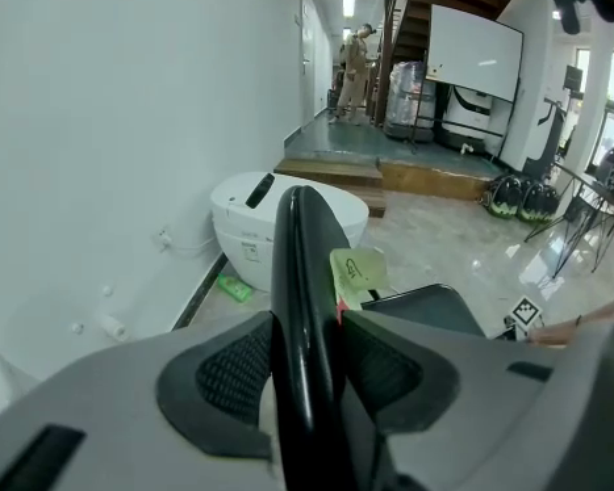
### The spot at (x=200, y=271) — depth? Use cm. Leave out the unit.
94

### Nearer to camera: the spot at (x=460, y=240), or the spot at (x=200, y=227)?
spot at (x=200, y=227)

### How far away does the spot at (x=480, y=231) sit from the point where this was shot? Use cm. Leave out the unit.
139

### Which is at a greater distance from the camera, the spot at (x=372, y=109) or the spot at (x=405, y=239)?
spot at (x=372, y=109)

